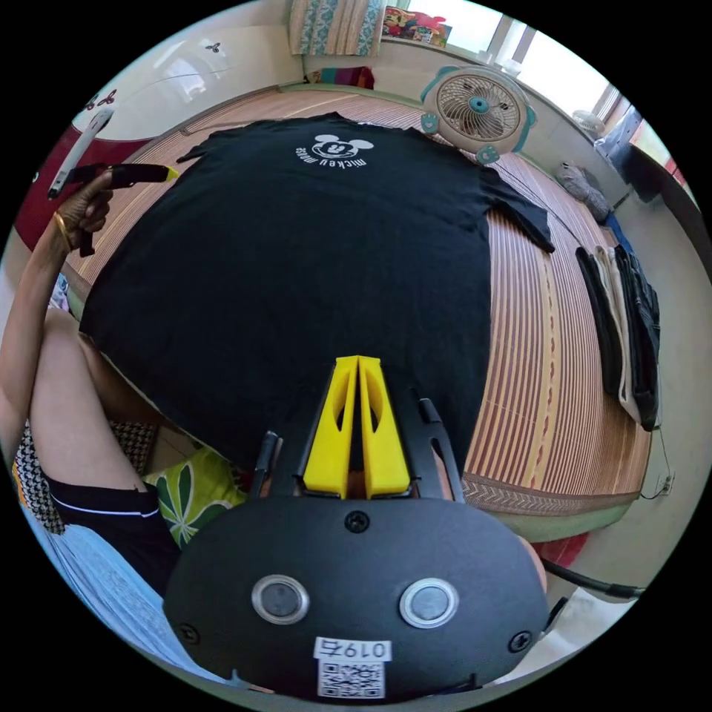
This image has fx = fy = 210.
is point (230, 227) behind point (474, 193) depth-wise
No.

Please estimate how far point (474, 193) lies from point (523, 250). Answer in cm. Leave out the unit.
15.9

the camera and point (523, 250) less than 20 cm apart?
No.

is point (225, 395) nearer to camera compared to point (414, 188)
Yes.

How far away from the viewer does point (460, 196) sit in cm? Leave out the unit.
31.4

